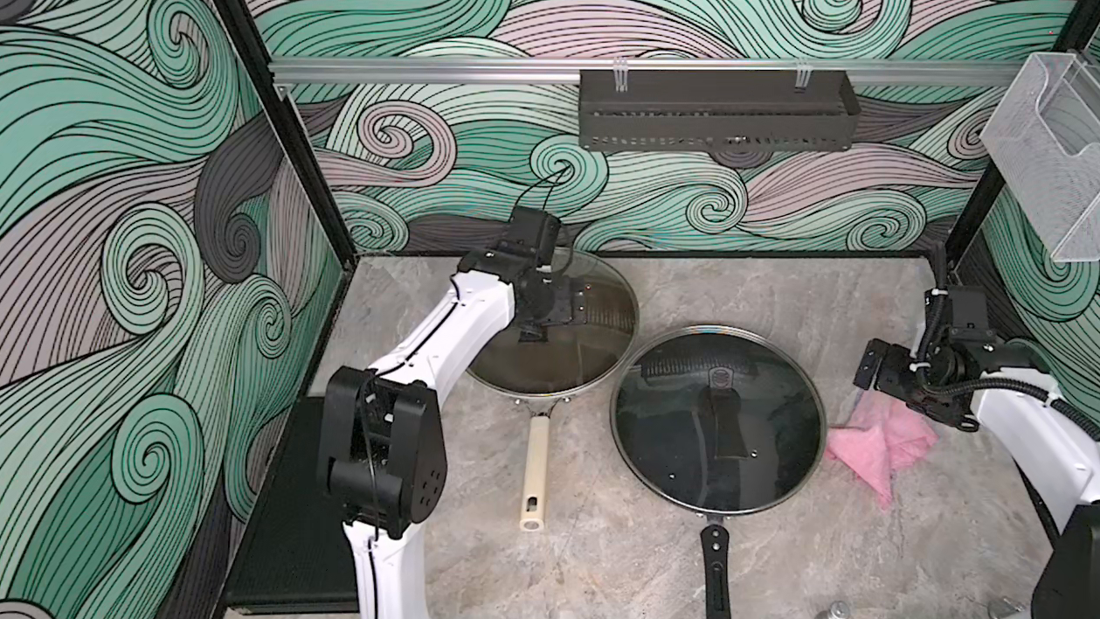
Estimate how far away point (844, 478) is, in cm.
94.1
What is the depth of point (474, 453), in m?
0.970
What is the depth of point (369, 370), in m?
0.546
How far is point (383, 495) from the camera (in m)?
0.530
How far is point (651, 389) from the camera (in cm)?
112.7
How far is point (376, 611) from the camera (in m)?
0.599
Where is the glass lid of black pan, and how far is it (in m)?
(717, 421), 1.062 m
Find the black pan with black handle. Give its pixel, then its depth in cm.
(716, 424), 106.2 cm
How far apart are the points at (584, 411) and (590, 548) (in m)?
0.216
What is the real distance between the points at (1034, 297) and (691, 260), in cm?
57.9
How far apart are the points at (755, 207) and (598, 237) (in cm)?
30.8
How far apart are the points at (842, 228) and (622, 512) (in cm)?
70.0
